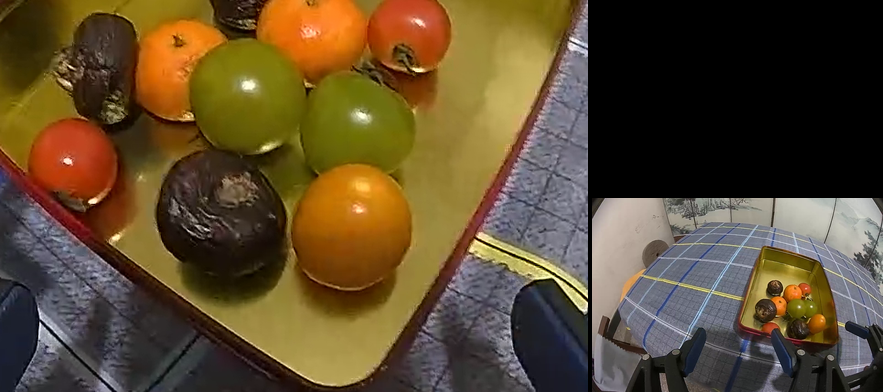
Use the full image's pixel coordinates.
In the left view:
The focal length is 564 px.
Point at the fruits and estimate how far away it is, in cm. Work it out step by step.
Position in the image: (245, 96)
Endpoints: (221, 43), (274, 149)
Apparent size = √((274 - 221)² + (149 - 43)²) = 119 px
Real size ≈ 3.6 cm
Distance from the camera = focal length · real size / apparent size = 564 · 3.6 / 119 = 17.1 cm
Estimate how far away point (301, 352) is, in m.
0.159
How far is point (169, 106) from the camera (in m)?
0.192
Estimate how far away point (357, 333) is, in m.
0.162
